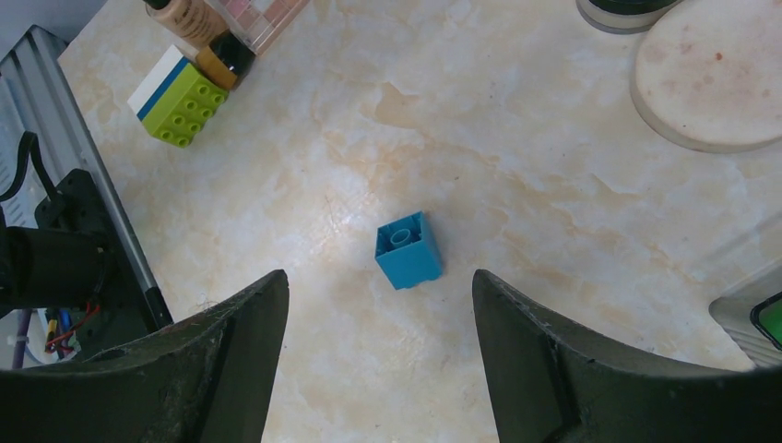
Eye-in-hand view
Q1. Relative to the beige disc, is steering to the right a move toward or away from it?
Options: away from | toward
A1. toward

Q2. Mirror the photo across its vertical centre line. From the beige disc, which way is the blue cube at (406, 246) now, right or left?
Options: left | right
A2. right

